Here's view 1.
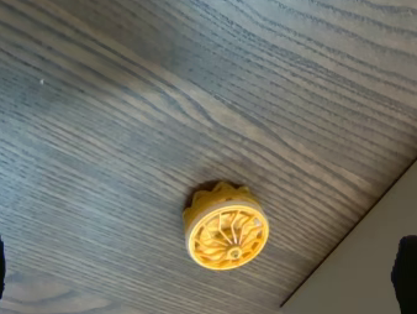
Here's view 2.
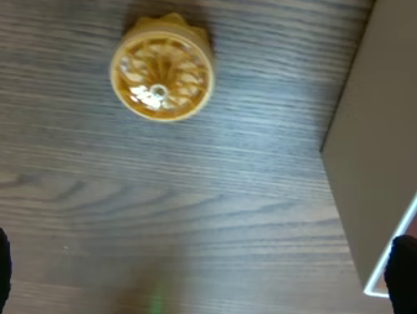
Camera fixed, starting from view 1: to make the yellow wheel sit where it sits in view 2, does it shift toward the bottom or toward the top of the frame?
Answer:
toward the top
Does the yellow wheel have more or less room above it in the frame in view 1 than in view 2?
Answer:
more
